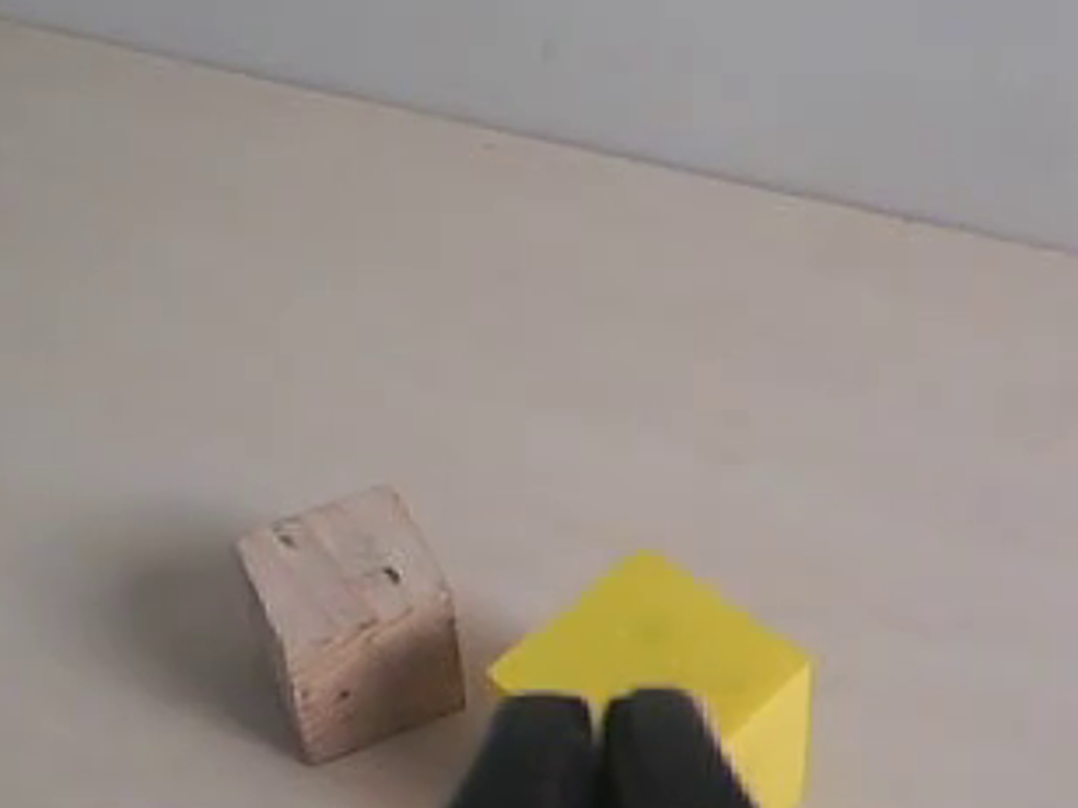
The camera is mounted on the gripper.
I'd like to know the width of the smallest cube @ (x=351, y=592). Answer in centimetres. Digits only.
5
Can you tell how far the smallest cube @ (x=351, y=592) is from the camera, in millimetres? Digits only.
482
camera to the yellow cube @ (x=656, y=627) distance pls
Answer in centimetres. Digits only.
45
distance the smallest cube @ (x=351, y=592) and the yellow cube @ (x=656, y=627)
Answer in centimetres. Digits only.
9
